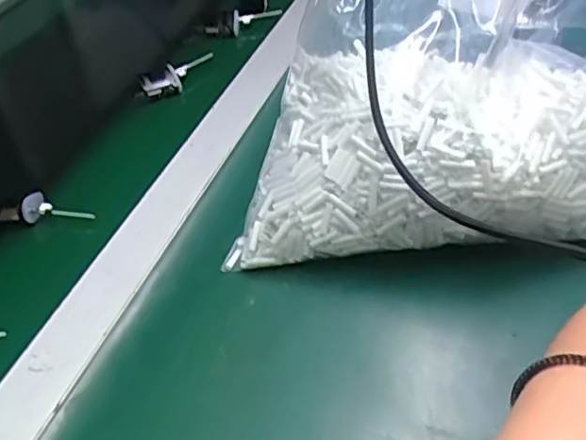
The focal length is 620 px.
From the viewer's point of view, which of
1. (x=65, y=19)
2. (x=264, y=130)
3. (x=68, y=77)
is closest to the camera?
(x=264, y=130)

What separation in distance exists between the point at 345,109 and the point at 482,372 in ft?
0.646

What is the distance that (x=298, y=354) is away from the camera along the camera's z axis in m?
0.402

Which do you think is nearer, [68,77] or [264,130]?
[264,130]

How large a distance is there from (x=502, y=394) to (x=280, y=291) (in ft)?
0.526

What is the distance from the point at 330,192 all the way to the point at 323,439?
0.160m

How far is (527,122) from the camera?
0.401 metres

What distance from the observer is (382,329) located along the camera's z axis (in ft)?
1.337

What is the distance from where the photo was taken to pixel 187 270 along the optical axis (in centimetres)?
46.2

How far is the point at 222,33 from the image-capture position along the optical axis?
0.731 metres

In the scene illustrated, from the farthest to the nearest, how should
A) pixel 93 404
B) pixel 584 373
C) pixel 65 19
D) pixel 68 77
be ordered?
1. pixel 68 77
2. pixel 65 19
3. pixel 93 404
4. pixel 584 373

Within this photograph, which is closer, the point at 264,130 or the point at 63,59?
the point at 264,130

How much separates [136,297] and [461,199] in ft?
0.782

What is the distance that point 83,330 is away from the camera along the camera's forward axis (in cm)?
43.1

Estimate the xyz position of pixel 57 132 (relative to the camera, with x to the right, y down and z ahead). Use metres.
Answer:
(-0.723, -0.268, 1.891)

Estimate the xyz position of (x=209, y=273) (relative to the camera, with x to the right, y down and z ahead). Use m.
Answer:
(-0.062, 0.040, 0.460)

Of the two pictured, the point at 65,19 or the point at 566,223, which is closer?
the point at 566,223

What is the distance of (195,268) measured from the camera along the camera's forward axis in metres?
0.463

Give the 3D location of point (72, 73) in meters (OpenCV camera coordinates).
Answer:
(-0.621, -0.413, 1.735)

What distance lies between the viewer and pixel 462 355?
1.312 feet

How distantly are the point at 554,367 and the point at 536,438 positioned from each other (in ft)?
0.117

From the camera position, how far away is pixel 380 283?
0.431 metres

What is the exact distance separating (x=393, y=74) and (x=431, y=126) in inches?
2.54
